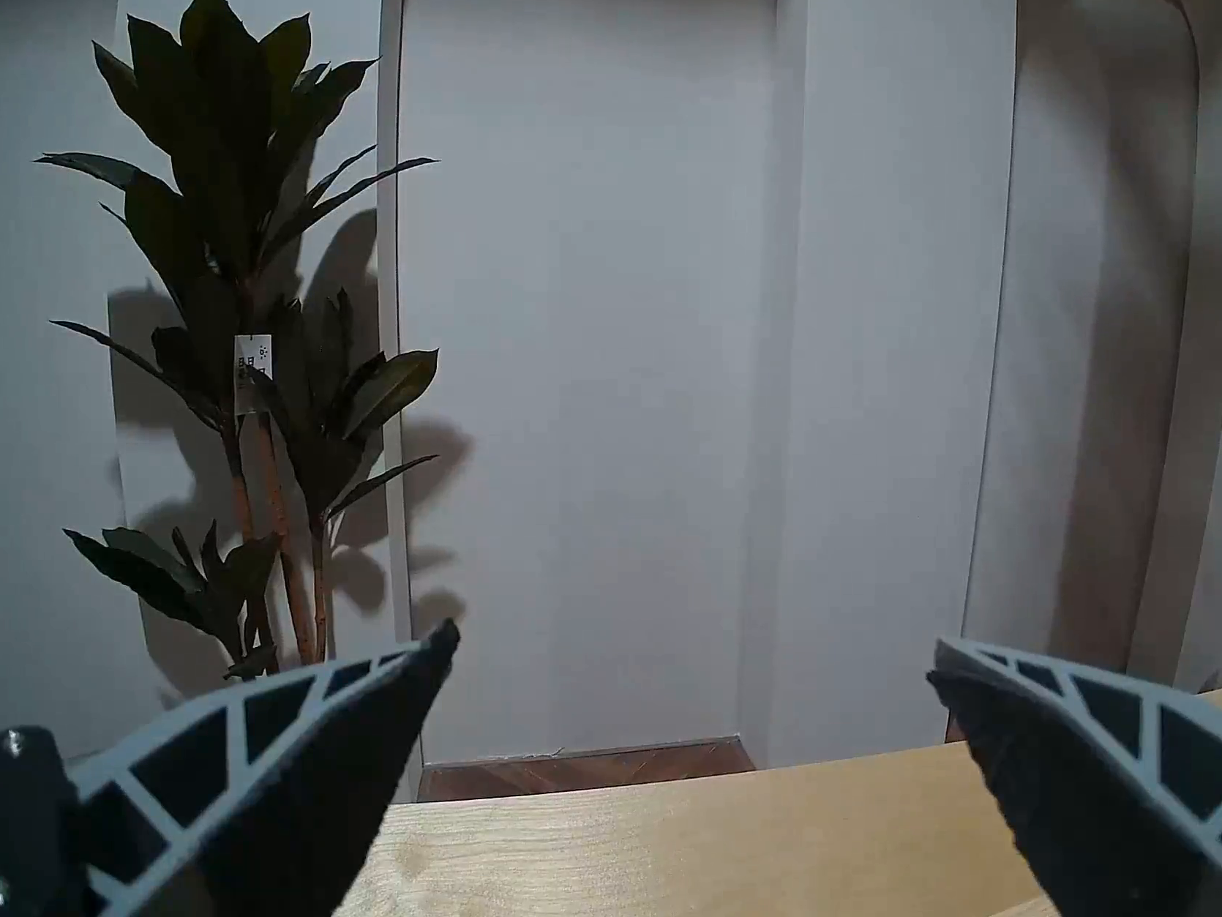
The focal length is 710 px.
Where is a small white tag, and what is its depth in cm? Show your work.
Pixel: (251, 345)
Edge pixels: (252, 334), (253, 412)
Size in the image = sqrt((253 - 252)**2 + (412 - 334)**2) = 78 px
Physical size ~ 12.3 cm
Depth = focal length * physical size / size in the image = 710 * 12.3 / 78 = 112.0 cm
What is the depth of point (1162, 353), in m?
1.98
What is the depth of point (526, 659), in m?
1.68
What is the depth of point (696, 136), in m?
1.53
